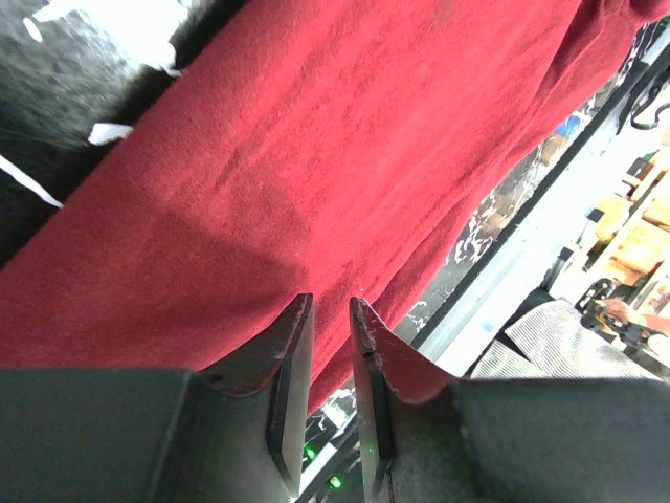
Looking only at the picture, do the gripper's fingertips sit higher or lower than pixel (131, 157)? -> lower
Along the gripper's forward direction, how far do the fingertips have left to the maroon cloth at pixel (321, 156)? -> 0.020 metres
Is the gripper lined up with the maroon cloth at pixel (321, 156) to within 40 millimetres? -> no
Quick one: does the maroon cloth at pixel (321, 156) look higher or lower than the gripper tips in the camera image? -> higher
